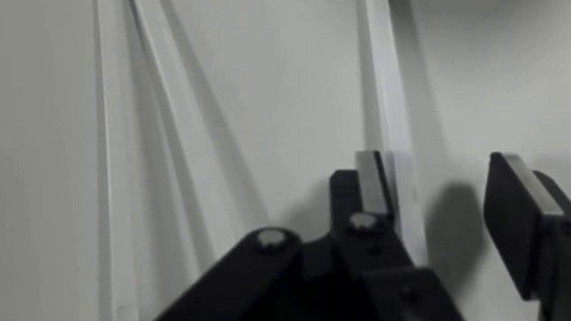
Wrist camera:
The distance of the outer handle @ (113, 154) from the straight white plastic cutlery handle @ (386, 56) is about 8.4cm.
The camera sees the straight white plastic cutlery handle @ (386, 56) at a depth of 18.8cm.
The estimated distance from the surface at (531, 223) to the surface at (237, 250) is 6.5cm.
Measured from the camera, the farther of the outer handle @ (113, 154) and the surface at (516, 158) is the outer handle @ (113, 154).
